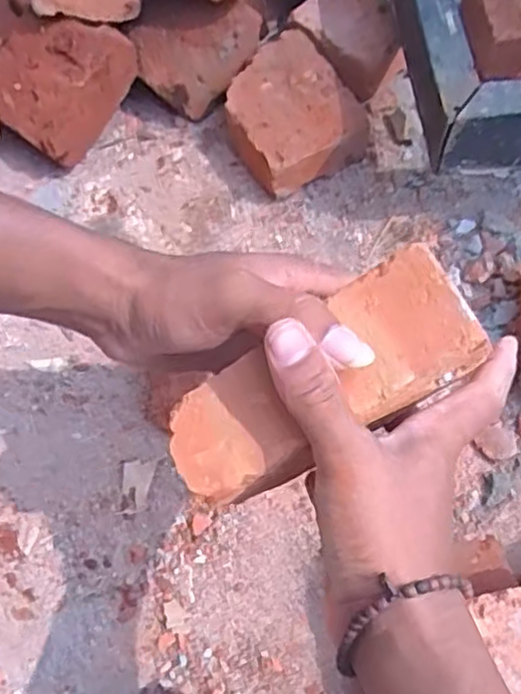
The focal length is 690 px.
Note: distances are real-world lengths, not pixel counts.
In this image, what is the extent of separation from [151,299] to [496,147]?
1.196ft

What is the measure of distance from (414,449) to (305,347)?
0.213 ft

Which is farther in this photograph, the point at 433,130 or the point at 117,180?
the point at 117,180

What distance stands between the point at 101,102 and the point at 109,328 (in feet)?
1.31

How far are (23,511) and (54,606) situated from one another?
80mm

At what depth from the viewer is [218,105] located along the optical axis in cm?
68.7

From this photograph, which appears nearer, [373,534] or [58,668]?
[373,534]

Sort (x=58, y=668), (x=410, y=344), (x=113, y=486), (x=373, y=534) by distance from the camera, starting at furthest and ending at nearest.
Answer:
(x=113, y=486)
(x=58, y=668)
(x=410, y=344)
(x=373, y=534)

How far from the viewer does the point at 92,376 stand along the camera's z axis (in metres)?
0.58

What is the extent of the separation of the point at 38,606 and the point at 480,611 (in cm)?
31.8

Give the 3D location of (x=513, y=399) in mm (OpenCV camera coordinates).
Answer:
(207, 44, 564)

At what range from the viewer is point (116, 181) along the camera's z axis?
67.4 cm

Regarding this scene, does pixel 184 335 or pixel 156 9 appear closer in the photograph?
pixel 184 335

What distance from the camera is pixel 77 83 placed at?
24.73 inches

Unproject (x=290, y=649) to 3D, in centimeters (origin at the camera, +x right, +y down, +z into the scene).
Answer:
(2.2, 22.4, 48.8)

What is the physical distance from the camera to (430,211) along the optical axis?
0.65 metres

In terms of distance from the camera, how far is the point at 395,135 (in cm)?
68.8

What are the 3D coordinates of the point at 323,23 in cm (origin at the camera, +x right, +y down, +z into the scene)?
(5.8, -29.8, 67.9)

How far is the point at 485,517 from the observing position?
524mm

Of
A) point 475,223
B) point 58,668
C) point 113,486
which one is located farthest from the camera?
point 475,223

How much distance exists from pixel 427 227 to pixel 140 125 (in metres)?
0.29

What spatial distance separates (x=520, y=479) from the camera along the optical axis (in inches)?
21.09

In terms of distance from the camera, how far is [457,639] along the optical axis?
0.762ft
